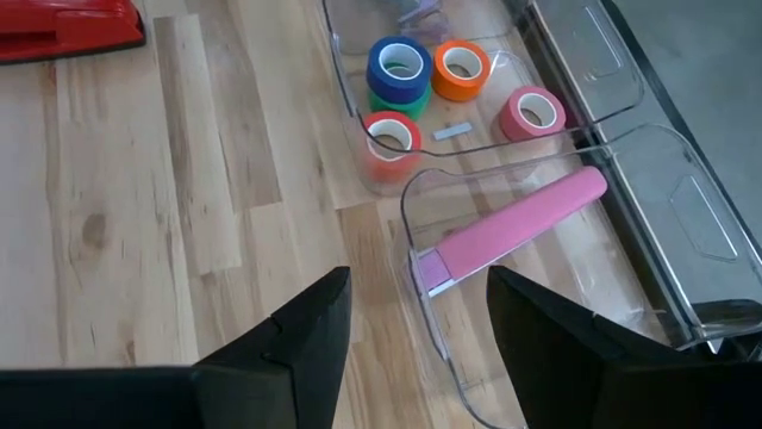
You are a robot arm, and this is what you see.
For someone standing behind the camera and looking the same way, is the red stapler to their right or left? left
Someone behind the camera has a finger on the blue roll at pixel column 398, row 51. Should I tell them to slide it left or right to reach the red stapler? left
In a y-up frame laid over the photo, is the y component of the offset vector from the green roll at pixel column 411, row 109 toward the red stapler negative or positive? positive
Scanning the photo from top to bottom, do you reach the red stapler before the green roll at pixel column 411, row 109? yes
